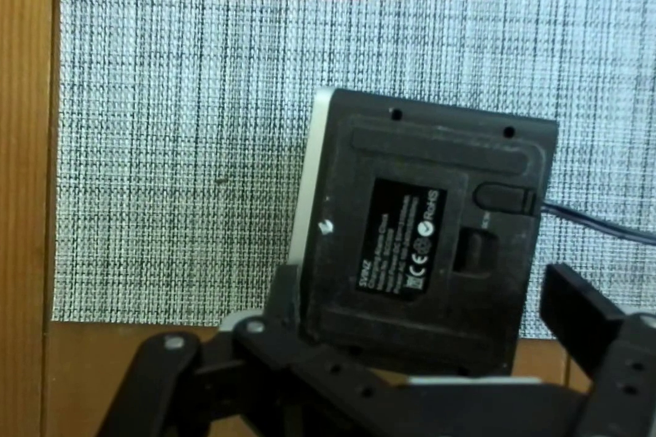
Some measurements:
Tell me if the printed label would slide into a 0.04 m opening without touching the sides.

yes

Work out how far the printed label is from the camera's viewpoint. Use m.

roughly 0.152 m

Quick question, how long is the printed label in m?

roughly 0.038 m

Measure the straight-line distance from the rectangular grey woven placemat at pixel x=191, y=75 to the printed label at pixel x=407, y=204. Use m.

roughly 0.122 m

Depth of the rectangular grey woven placemat from the viewer in m?

roughly 0.206 m

